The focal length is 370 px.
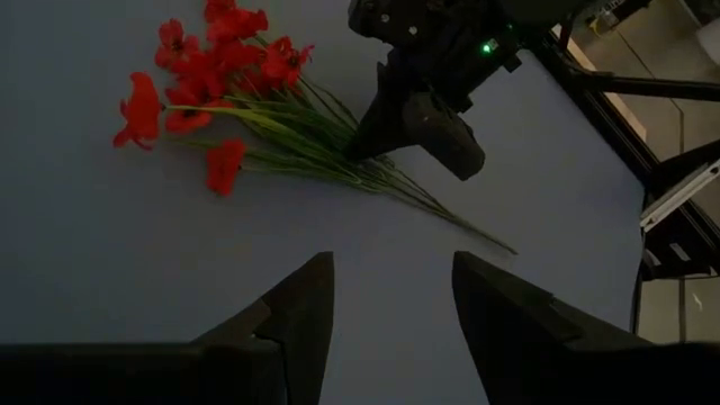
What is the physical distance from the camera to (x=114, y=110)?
23.6cm

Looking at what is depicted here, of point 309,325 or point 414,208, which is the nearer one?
point 309,325

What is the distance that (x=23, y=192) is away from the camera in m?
0.198

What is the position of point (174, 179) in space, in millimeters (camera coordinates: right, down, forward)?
(-124, -18, 241)

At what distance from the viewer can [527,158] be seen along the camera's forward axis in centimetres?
47.5

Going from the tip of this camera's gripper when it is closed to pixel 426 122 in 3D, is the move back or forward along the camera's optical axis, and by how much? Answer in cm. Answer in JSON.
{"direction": "forward", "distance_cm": 10.4}

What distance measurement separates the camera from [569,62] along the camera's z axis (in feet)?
1.999

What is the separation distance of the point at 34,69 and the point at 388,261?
0.272 metres

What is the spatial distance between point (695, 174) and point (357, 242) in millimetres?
613

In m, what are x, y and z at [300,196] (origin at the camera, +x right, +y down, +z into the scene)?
(-0.048, -0.008, 0.285)

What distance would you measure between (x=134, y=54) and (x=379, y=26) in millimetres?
175

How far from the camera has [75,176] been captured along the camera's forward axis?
0.213 meters

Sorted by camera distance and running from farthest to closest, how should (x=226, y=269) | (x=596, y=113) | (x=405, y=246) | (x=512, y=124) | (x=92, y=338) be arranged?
1. (x=596, y=113)
2. (x=512, y=124)
3. (x=405, y=246)
4. (x=226, y=269)
5. (x=92, y=338)

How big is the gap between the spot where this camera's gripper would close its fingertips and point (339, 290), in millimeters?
171

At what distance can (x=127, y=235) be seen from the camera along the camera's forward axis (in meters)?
0.216

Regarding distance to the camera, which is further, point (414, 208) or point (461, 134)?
point (414, 208)

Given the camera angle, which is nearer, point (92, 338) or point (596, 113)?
point (92, 338)

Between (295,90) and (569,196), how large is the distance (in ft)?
1.311

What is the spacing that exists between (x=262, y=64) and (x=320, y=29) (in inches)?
4.31

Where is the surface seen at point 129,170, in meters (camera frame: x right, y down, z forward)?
(-0.147, -0.023, 0.229)

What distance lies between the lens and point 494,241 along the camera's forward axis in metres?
0.380

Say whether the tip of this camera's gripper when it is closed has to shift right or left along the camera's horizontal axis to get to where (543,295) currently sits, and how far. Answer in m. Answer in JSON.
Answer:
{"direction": "right", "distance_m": 0.028}

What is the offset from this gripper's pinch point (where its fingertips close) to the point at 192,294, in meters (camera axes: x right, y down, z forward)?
(-0.114, 0.035, 0.113)

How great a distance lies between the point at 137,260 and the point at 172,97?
11.6 centimetres

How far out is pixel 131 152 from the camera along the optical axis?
0.233 metres

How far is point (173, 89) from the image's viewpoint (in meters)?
0.257

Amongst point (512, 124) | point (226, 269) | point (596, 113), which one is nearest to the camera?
point (226, 269)
